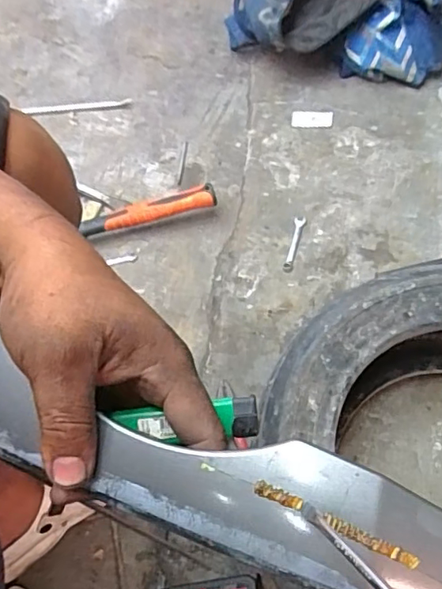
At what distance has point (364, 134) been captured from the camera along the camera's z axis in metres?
1.120

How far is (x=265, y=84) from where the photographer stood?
1.235m

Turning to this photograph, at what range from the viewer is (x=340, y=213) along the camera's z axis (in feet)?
3.280

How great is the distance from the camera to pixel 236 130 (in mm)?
1155

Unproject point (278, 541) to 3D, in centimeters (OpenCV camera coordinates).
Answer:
(2.7, 11.7, 23.8)

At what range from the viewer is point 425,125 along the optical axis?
3.643 ft

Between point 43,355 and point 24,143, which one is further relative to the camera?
point 24,143

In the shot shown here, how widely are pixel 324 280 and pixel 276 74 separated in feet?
1.828

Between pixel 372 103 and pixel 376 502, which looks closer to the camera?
pixel 376 502

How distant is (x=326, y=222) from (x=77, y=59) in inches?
27.46

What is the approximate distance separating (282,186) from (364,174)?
16.3 centimetres

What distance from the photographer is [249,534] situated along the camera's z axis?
9.55 inches

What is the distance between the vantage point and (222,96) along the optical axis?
1206mm

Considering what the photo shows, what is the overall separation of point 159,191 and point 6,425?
81.3cm

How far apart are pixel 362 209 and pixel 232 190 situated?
0.249 m

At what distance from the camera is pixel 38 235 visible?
0.298m

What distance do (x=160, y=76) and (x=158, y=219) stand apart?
42.0 centimetres

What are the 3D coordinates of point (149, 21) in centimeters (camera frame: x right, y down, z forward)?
(-14.7, -61.4, 139.2)

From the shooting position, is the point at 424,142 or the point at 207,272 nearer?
the point at 207,272

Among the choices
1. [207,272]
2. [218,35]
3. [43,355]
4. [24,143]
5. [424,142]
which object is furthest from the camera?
[218,35]

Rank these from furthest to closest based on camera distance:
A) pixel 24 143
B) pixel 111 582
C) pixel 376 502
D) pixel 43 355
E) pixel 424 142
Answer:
pixel 424 142 → pixel 111 582 → pixel 24 143 → pixel 43 355 → pixel 376 502

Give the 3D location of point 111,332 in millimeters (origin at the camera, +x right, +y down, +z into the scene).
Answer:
(-51, 20, 271)

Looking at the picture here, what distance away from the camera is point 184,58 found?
1316mm
